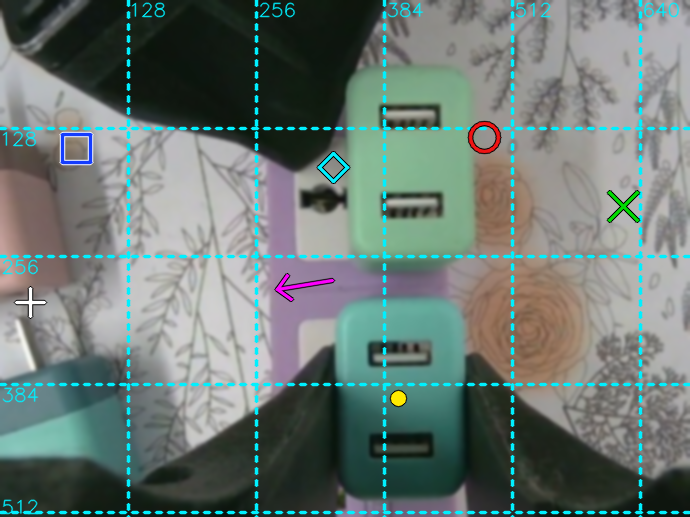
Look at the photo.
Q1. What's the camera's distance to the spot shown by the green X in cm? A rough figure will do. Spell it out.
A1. twenty centimetres

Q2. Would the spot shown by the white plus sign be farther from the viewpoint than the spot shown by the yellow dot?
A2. yep

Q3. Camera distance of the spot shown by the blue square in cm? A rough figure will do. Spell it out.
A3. twenty centimetres

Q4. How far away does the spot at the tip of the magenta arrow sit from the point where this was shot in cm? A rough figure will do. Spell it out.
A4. seventeen centimetres

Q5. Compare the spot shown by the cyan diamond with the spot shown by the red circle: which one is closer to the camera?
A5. the spot shown by the cyan diamond

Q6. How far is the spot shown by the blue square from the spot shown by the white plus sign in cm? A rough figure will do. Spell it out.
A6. five centimetres

